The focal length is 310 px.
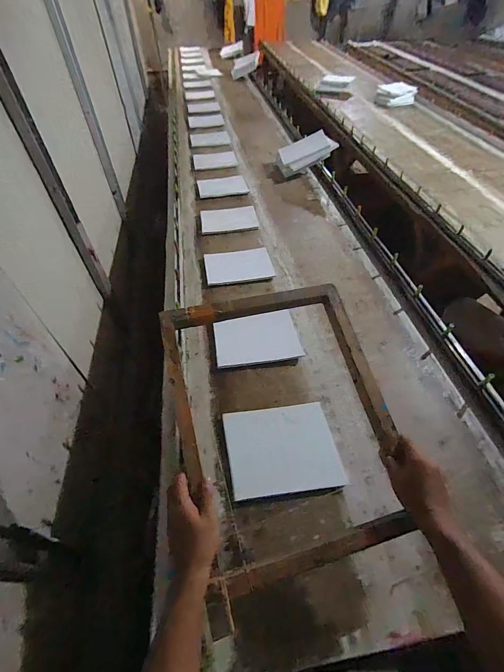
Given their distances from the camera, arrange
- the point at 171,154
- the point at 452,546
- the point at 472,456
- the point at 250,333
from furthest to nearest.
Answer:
the point at 171,154, the point at 250,333, the point at 472,456, the point at 452,546

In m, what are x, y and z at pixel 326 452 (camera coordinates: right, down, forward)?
(0.187, 0.294, 0.789)

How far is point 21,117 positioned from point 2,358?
70.5 cm

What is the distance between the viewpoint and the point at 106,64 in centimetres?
185.4

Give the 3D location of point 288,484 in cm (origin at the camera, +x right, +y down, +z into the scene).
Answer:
(8.6, 35.2, 74.3)

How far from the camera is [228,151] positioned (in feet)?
6.313

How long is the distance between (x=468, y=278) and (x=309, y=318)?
3.076ft

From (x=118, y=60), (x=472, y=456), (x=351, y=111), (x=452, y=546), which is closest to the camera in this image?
(x=452, y=546)

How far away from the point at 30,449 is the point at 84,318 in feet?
1.807

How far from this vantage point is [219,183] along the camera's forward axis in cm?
169.0

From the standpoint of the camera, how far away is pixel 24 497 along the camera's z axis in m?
0.773

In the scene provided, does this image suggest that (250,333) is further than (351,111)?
No

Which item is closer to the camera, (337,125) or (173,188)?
(173,188)

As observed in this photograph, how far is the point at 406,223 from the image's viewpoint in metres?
1.643

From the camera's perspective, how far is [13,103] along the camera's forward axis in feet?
2.872

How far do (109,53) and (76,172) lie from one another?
1.097m

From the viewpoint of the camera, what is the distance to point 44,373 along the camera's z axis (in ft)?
3.001

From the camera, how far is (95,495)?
3.656 ft

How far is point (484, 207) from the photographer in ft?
4.898

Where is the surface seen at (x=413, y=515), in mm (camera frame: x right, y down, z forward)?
(266, 296, 516)

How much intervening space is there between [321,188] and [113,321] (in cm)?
124.4

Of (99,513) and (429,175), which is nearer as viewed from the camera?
(99,513)

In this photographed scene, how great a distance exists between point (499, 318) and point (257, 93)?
226.7 centimetres
